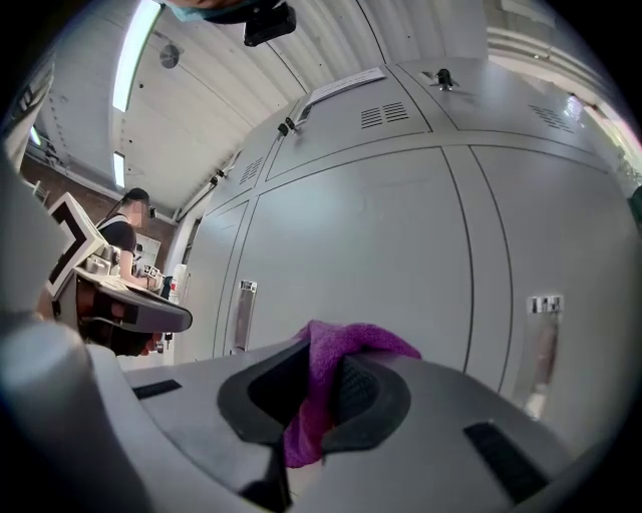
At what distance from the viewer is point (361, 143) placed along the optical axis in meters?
0.16

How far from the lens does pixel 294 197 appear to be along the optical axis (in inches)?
7.29

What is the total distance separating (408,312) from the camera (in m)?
0.09

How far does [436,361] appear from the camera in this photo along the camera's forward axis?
0.07 meters

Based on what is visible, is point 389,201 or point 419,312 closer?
point 419,312

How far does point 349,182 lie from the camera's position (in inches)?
5.83

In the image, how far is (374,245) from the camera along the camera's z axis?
116 mm

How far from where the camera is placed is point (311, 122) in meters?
0.25

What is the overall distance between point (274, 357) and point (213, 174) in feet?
9.89

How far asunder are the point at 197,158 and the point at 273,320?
2.83 meters

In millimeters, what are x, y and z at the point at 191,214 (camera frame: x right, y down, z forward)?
(-2965, -1042, 2780)

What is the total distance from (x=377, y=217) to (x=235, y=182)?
0.38 meters

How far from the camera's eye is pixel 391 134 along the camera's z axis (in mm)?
140

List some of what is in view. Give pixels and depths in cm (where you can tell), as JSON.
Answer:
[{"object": "grey doors", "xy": [361, 262], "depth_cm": 11.8}, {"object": "cloth", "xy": [331, 376]}]

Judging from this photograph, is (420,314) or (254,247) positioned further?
(254,247)

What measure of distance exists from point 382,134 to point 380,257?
15.9 centimetres

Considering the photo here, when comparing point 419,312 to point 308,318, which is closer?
point 419,312

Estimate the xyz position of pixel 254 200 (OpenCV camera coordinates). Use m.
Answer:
(-0.114, -0.103, 0.240)
